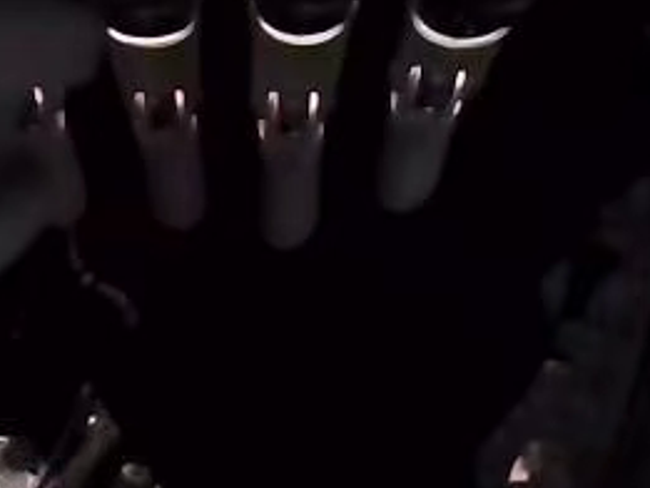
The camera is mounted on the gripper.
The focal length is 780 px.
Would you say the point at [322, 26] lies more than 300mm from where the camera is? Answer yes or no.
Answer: No.
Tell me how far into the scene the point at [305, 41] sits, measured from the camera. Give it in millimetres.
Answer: 129
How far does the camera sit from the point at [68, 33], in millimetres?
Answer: 61
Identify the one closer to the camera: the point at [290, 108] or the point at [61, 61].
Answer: point at [61, 61]
